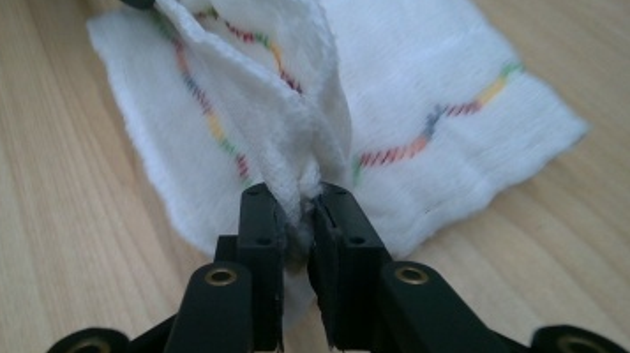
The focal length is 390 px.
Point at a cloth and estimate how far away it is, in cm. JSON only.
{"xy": [297, 80], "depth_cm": 9.5}
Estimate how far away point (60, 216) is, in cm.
13.4
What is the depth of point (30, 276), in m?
0.124
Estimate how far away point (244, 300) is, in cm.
6.0
